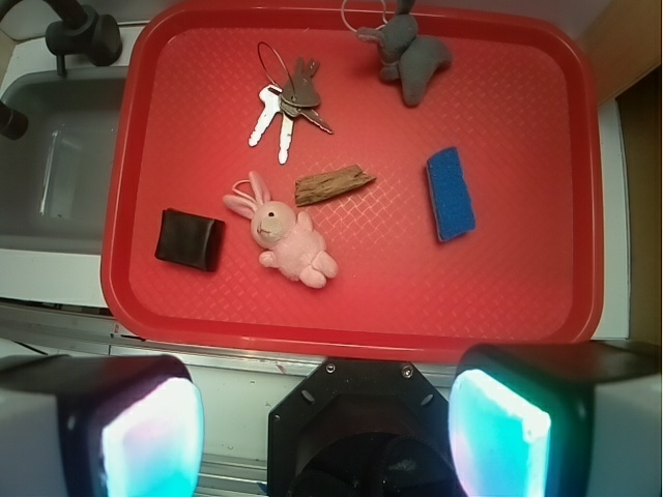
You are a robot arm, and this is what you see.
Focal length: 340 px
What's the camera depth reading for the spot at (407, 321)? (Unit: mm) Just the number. 282
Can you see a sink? Yes
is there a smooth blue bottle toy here No
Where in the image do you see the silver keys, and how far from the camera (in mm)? (287, 104), 294 millimeters
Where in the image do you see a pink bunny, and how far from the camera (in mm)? (285, 232), 257 millimeters
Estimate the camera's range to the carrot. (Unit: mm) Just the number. No carrot visible
